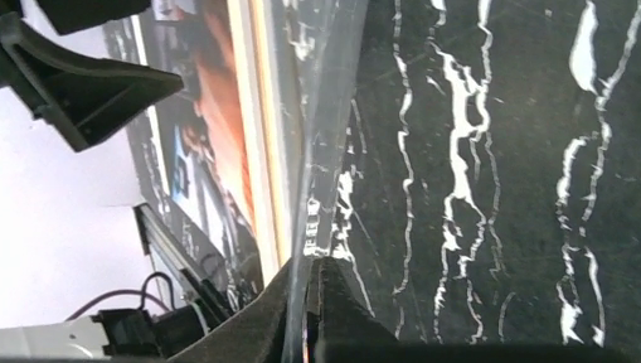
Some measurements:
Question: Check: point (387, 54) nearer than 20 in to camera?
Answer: yep

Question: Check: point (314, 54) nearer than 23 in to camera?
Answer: yep

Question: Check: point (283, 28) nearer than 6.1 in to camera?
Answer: nope

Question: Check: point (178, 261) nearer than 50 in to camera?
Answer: yep

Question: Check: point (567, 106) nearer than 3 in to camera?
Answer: nope

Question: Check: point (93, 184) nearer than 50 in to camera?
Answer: yep

